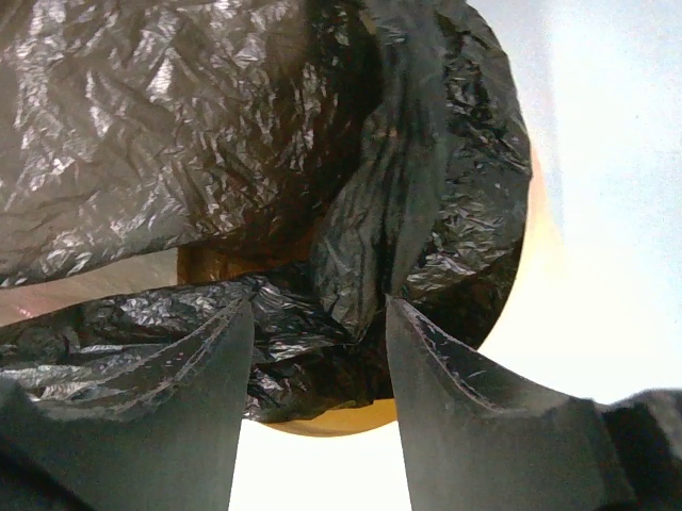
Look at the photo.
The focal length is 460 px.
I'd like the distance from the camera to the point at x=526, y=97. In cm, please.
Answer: 46.0 cm
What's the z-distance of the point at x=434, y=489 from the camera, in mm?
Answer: 88 mm
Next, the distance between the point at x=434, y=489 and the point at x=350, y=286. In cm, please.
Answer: 13.3 cm
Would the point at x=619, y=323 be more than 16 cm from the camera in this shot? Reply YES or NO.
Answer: YES
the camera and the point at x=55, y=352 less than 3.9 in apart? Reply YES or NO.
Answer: NO
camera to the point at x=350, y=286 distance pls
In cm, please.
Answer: 21.7 cm
